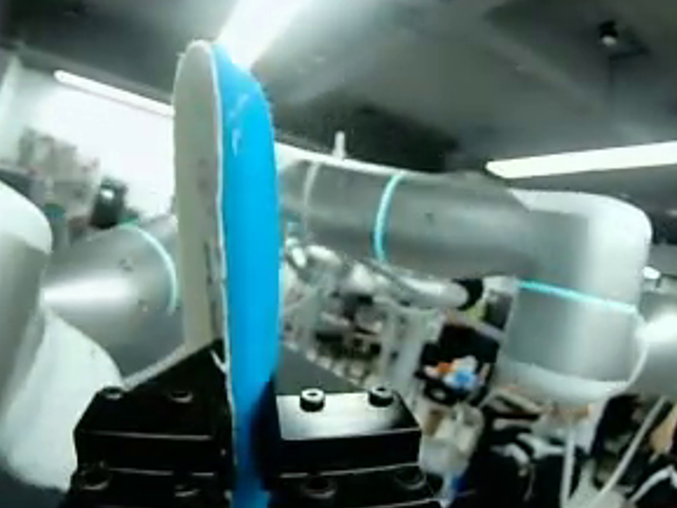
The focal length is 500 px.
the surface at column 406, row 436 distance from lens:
0.09 m
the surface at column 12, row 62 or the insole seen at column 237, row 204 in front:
The insole seen at column 237, row 204
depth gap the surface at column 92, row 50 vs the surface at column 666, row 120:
0.86 m
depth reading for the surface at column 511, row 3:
2.51 m
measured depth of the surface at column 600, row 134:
3.52 m
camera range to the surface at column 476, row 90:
3.51 m
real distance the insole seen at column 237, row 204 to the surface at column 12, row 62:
5.35 m
